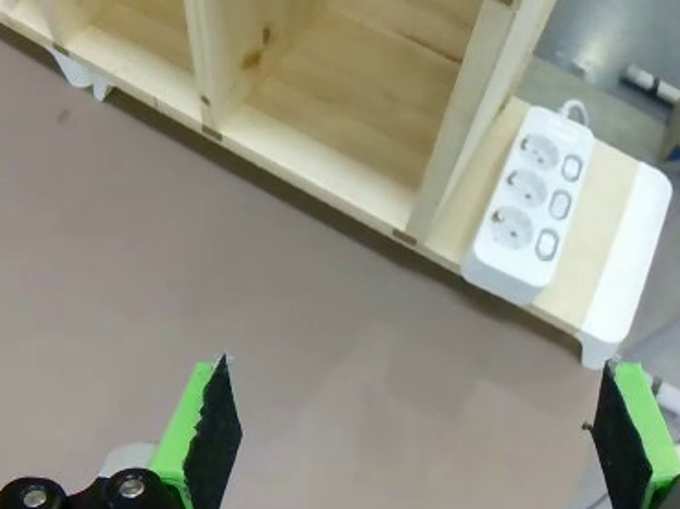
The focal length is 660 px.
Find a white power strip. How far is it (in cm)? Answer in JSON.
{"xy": [533, 193], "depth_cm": 54.8}
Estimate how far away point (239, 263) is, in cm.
57.4
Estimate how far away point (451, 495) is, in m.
0.497
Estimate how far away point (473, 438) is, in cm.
52.4
